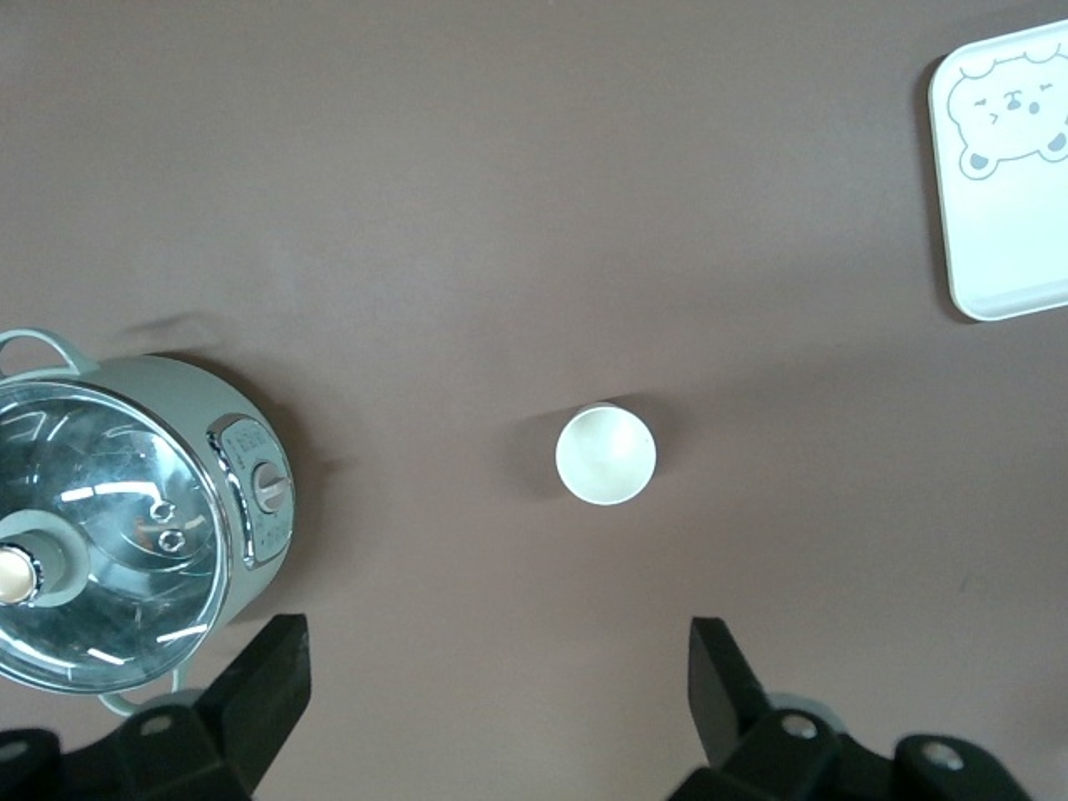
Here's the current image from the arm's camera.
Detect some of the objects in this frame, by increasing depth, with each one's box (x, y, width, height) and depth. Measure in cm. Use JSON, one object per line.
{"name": "white tray", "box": [929, 22, 139, 298], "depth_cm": 51.8}
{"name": "electric cooking pot", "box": [0, 329, 294, 379], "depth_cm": 53.3}
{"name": "white cup", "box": [556, 402, 100, 104], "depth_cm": 57.1}

